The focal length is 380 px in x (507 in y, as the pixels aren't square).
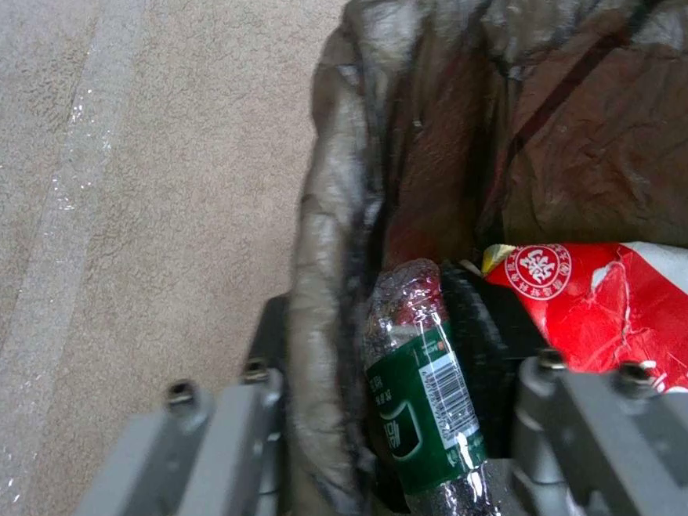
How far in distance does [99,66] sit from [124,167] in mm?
98

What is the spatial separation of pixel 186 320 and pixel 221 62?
0.706 feet

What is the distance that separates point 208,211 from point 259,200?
0.05 metres

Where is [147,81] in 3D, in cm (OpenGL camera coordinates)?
(-20.9, 14.1, -40.9)

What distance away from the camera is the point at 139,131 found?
395 mm

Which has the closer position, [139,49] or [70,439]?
[70,439]

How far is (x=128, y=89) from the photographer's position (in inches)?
15.95

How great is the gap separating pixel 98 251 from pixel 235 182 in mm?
135

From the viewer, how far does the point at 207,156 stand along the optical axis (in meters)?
0.39

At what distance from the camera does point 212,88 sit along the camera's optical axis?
1.351ft

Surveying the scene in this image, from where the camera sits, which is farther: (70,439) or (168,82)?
(168,82)

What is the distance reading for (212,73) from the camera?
0.42 m

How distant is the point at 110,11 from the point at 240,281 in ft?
0.93

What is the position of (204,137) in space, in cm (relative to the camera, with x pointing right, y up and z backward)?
(-14.5, 9.3, -39.8)

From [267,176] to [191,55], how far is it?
139 mm

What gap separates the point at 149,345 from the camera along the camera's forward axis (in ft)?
1.14

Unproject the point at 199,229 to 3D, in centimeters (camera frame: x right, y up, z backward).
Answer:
(-14.1, 2.0, -37.5)

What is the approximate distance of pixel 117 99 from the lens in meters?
0.40

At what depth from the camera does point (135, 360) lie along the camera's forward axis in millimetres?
342

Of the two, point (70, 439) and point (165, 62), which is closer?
point (70, 439)

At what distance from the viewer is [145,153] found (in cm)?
39.0
